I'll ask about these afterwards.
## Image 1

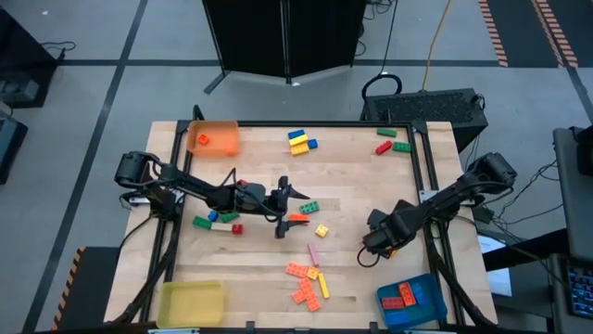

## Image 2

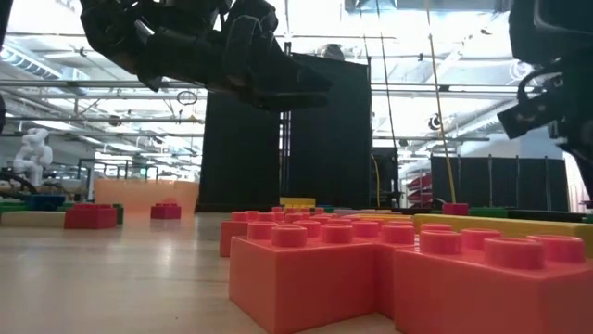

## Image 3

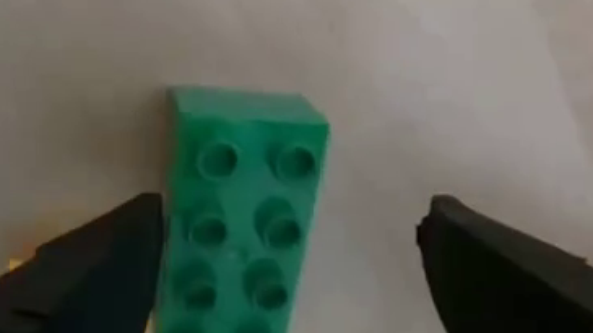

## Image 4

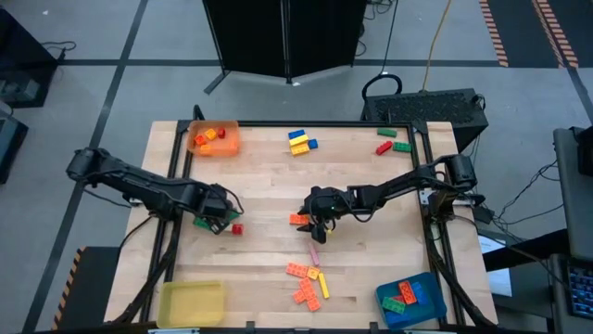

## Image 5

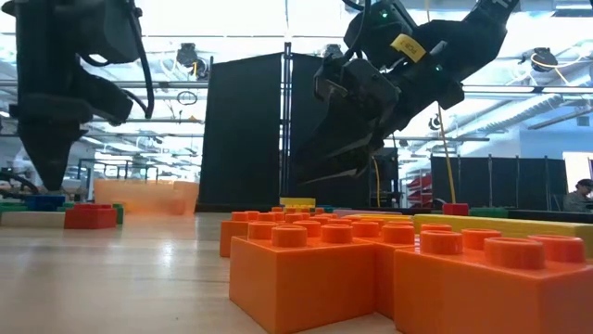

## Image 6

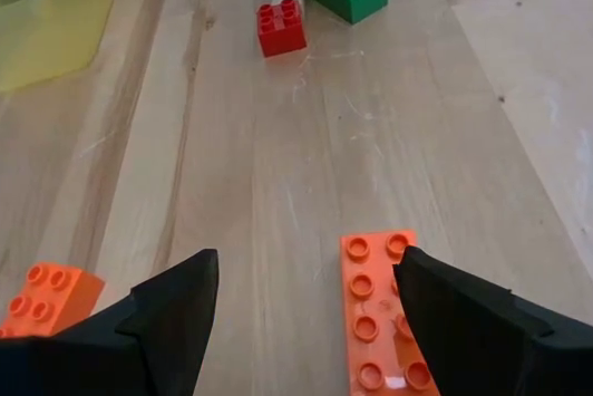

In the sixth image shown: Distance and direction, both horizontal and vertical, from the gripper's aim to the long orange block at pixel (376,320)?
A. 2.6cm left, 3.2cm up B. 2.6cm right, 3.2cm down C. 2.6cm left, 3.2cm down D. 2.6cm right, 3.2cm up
B
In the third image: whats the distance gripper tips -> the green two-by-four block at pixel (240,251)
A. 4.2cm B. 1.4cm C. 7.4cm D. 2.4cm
B
